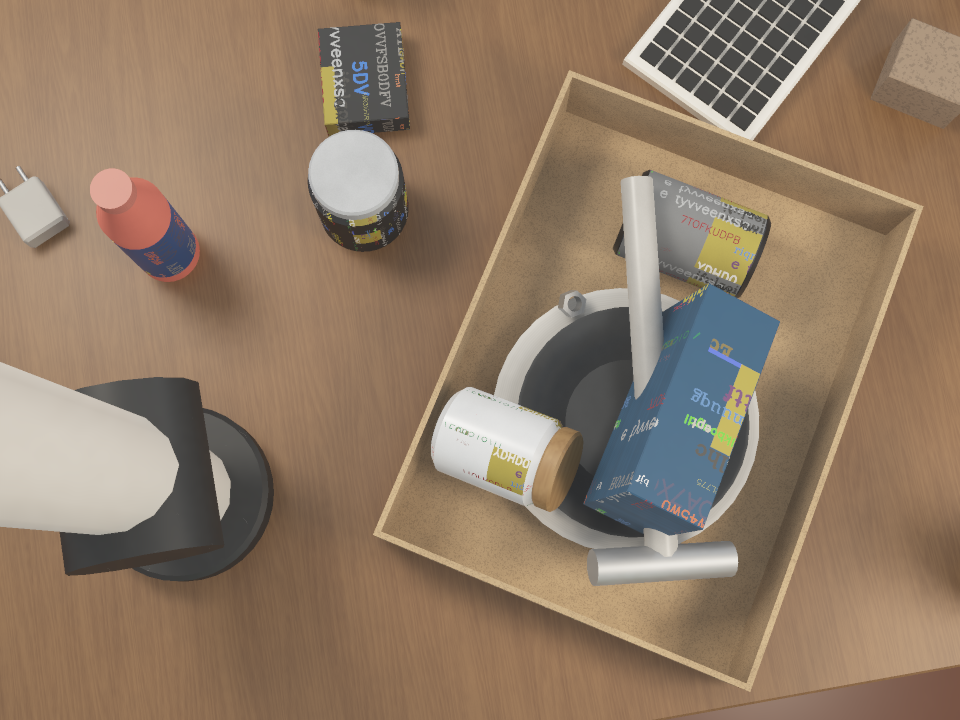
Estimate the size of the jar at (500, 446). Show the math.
Physical size ≈ 11.3 cm
Opposite edges: (437, 421), (574, 476)
Apparent size = √((574 - 437)² + (476 - 421)²) = 148 px
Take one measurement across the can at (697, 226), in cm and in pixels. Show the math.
Physical size ≈ 7.2 cm
Opposite edges: (677, 278), (710, 193)
Apparent size = √((710 - 677)² + (278 - 193)²) = 91 px
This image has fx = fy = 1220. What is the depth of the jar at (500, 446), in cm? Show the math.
Depth = focal length · physical size / apparent size = 1220 · 11.3 / 148 = 93.1 cm
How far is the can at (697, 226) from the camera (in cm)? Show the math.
Depth = focal length · physical size / apparent size = 1220 · 7.2 / 91 = 96.5 cm
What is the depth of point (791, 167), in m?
0.975
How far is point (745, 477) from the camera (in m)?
0.969
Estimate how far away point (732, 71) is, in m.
1.043
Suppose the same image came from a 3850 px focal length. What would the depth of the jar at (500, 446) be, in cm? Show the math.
Depth = focal length · physical size / apparent size = 3850 · 11.3 / 148 = 294.0 cm
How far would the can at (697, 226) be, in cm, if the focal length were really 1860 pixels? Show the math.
Depth = focal length · physical size / apparent size = 1860 · 7.2 / 91 = 147.2 cm
